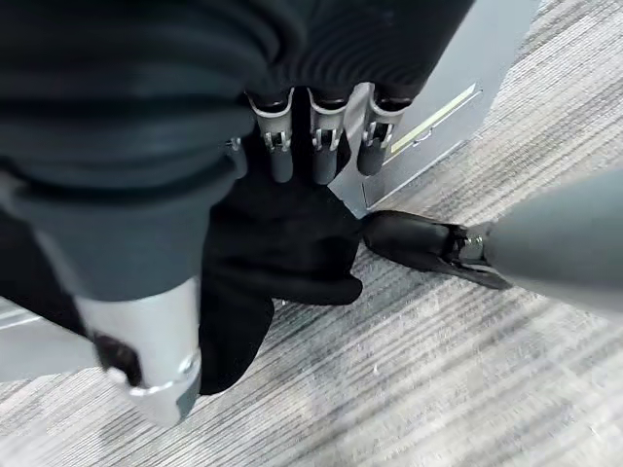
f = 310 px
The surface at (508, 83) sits 16 inches from the camera.
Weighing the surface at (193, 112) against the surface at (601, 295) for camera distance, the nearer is the surface at (193, 112).
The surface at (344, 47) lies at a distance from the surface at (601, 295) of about 6 inches.
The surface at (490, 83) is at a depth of 10 inches.
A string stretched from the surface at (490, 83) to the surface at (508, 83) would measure 8 inches.
